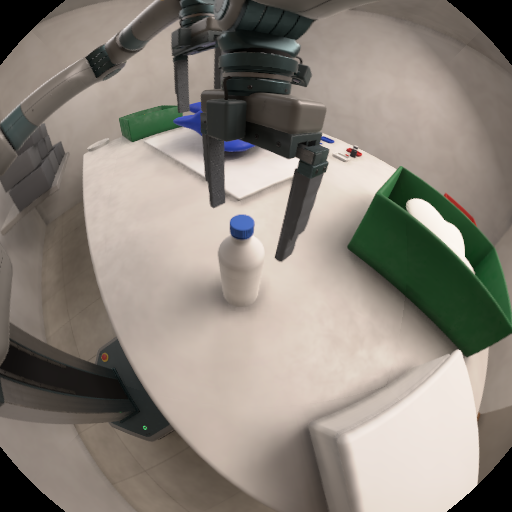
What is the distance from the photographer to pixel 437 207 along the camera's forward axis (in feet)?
1.77

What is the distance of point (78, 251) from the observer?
1.35 metres

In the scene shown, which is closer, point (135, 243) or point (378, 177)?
point (135, 243)

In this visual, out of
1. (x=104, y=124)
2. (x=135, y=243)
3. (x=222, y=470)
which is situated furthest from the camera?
(x=104, y=124)

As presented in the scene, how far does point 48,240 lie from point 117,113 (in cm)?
186.1

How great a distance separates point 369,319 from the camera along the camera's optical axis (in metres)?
0.38

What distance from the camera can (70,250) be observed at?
134.8 cm

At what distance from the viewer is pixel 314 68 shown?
1.84 metres

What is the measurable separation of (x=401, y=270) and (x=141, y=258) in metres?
0.69

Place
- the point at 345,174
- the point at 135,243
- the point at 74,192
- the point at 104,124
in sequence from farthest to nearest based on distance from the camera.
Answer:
the point at 74,192 → the point at 104,124 → the point at 345,174 → the point at 135,243

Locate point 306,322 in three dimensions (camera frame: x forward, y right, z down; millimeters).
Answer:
(378, 106, 140)

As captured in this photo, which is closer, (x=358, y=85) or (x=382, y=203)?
(x=382, y=203)

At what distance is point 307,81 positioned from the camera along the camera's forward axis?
0.514ft

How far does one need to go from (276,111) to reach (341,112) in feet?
10.10

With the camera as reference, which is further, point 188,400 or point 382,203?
point 382,203

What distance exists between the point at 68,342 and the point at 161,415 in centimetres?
102.8

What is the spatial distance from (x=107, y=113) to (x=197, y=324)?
2871mm

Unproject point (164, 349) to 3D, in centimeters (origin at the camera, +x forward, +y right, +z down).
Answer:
(31.6, -17.9, 18.3)

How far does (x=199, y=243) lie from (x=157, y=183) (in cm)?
41.6

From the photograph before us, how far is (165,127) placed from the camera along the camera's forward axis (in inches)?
48.20

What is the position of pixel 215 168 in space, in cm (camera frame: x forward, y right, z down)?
(24.2, -5.6, -12.0)

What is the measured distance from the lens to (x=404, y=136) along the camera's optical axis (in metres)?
1.63

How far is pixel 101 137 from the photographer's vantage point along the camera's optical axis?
160.3 centimetres
